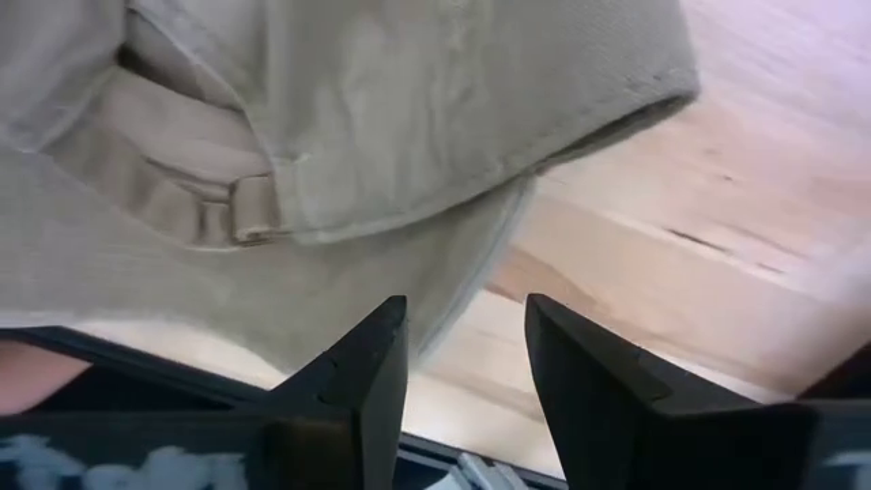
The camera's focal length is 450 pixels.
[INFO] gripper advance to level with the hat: 40 millimetres
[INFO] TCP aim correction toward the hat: 59 millimetres to the left, 34 millimetres up
